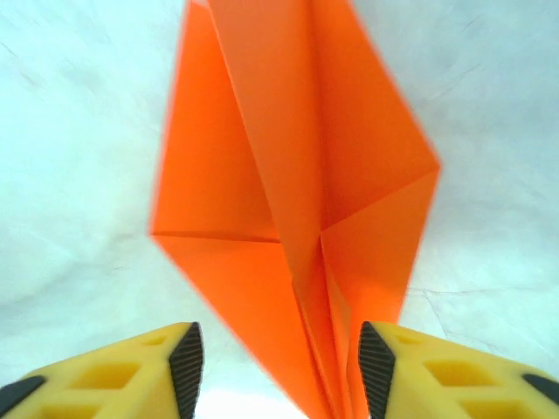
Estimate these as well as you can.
Query: The spot at (191, 394) — depth?
A) 8.6 cm
B) 18.4 cm
Result: A
Query: How much more remote from the camera is the spot at (60, 54) than the spot at (424, 45)?
A) 2.9 cm
B) 1.5 cm
C) 5.4 cm
Result: A
Query: Guess how far the spot at (243, 400) is from the lens.
A) 15.5 cm
B) 31.8 cm
Result: A
